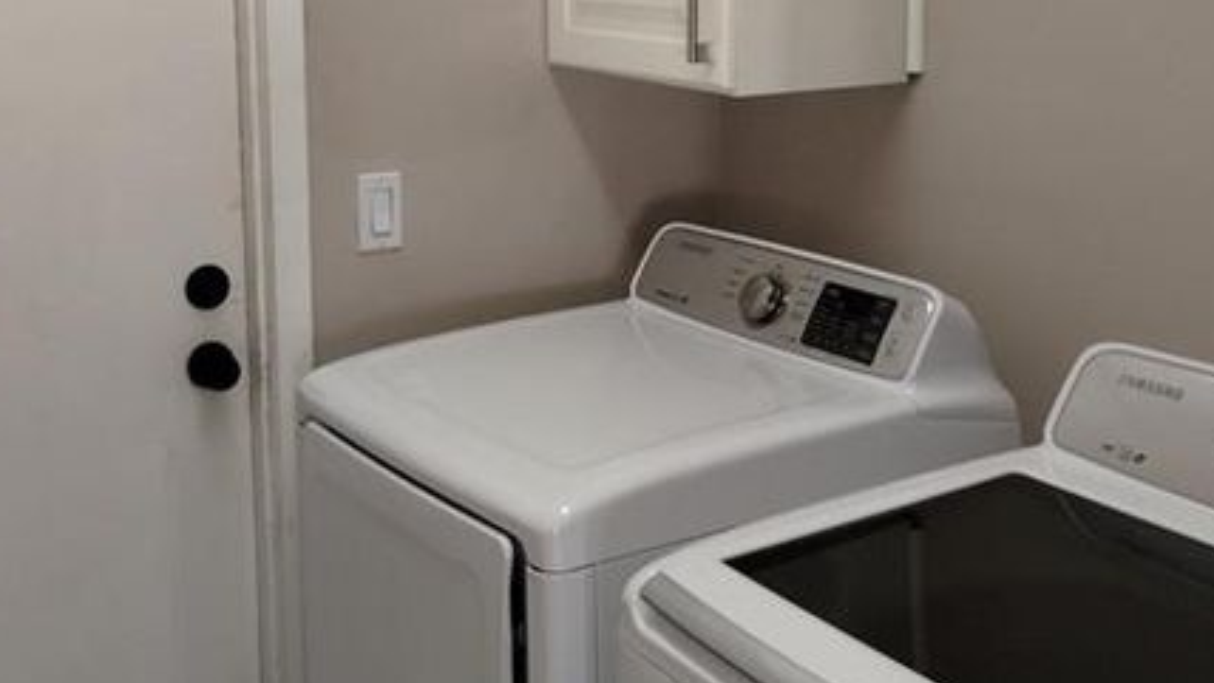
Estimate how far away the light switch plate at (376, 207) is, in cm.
245.3
